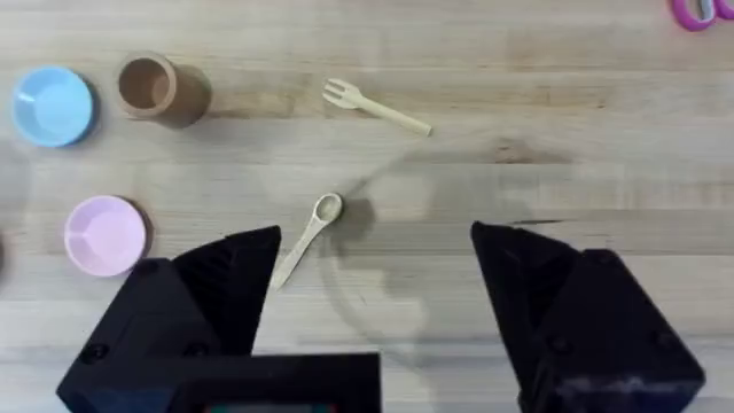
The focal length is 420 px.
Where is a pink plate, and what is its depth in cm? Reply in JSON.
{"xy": [103, 234], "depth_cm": 41.4}
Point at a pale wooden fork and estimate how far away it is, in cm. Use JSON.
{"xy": [374, 107], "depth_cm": 41.3}
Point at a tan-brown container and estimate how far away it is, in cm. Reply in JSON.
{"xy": [150, 87], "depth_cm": 40.4}
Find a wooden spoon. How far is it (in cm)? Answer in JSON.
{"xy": [305, 239], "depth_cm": 41.5}
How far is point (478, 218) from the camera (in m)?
0.42
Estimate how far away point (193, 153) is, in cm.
41.9
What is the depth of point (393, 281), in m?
0.42
